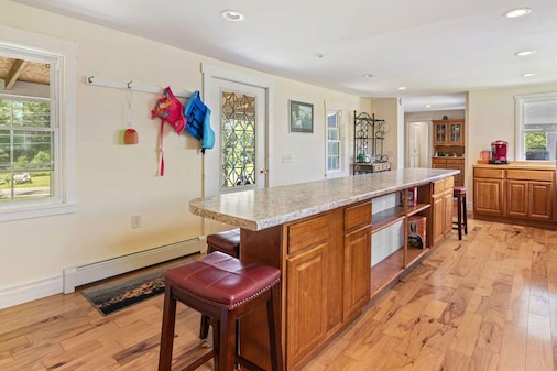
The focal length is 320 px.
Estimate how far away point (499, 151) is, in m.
5.254
